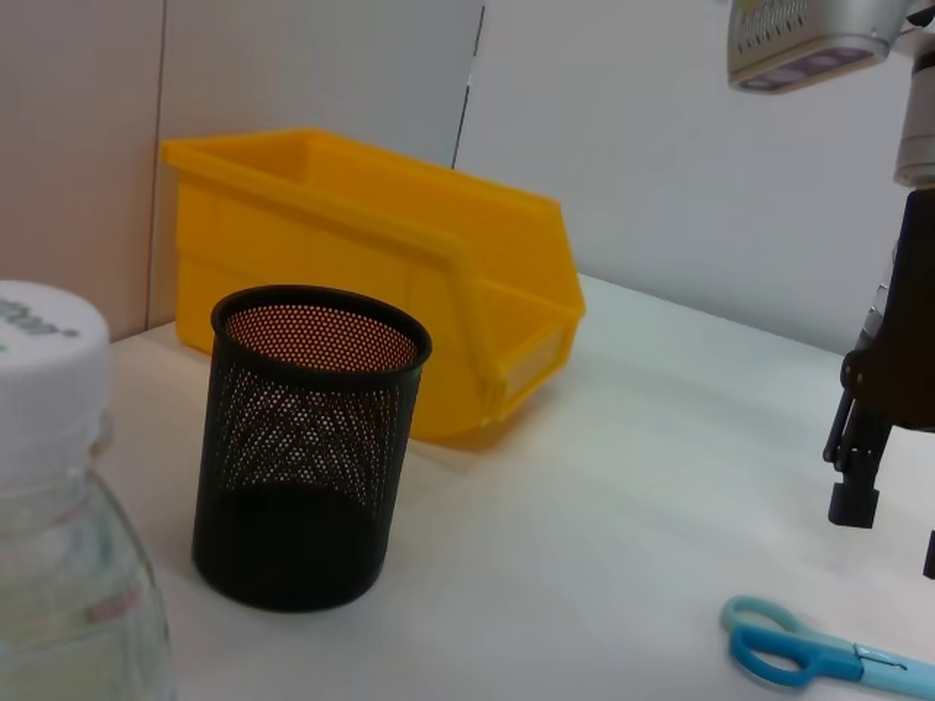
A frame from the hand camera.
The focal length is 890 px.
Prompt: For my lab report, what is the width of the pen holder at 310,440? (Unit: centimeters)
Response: It's about 7.4 cm across.

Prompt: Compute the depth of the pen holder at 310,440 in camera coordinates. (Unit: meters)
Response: Roughly 0.314 m from the viewpoint.

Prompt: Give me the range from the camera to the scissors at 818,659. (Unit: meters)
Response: 0.364 m, roughly.

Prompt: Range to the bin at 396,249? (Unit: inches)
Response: Its depth is about 17.0 in.

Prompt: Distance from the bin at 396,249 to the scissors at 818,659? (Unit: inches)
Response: Straight line: 10.1 in.

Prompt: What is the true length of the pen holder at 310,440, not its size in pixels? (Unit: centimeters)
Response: Approximately 12.9 cm.

